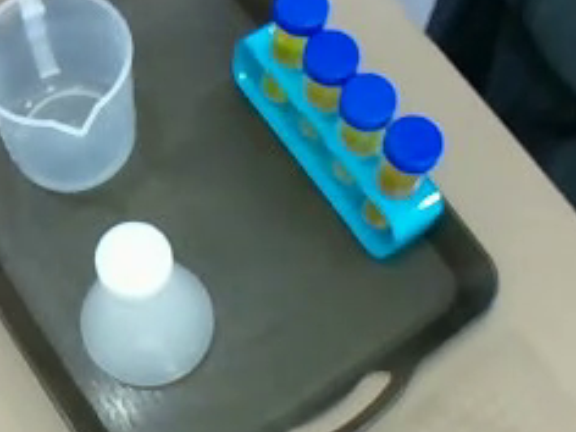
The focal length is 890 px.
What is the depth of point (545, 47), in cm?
66.5
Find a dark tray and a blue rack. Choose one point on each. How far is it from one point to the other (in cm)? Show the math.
Dark tray: at (316, 318), depth ≈ 57.7 cm
Blue rack: at (311, 135), depth ≈ 58.3 cm
Difference in the image plane ≈ 12.1 cm
Depth difference = 58.3 - 57.7 = 0.6 cm
Total distance = sqrt(difference in the image plane^2 + depth difference^2) = sqrt(12.1^2 + 0.6^2) = 12.1 cm
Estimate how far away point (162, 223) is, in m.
0.591
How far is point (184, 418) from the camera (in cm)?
55.0
